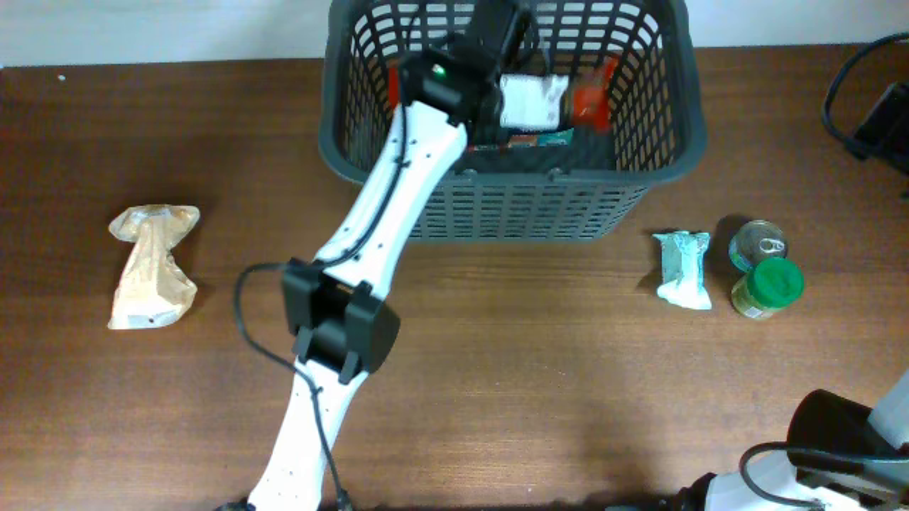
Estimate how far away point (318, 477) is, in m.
0.680
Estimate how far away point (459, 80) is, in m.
0.572
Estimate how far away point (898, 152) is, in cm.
53.3
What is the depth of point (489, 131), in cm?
75.8
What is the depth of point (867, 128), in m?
0.554
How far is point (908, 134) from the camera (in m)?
0.531
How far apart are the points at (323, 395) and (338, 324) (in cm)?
7.6
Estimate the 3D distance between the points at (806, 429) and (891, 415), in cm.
8.3
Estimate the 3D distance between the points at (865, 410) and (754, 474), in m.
0.161
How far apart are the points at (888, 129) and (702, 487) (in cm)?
40.6
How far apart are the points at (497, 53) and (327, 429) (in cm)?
40.0
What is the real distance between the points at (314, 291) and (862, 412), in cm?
45.6
